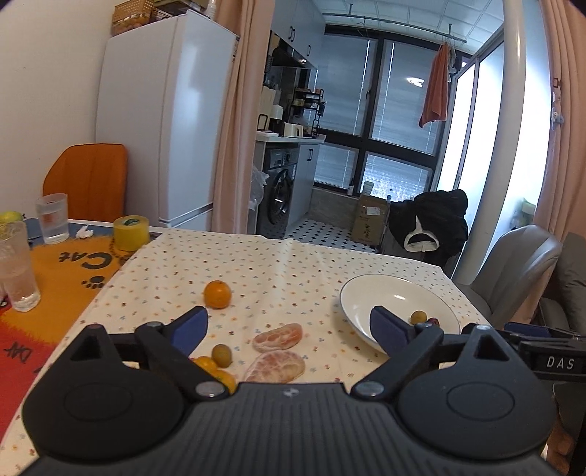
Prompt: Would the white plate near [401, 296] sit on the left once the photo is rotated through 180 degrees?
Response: yes

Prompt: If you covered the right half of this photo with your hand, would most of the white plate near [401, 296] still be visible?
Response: no

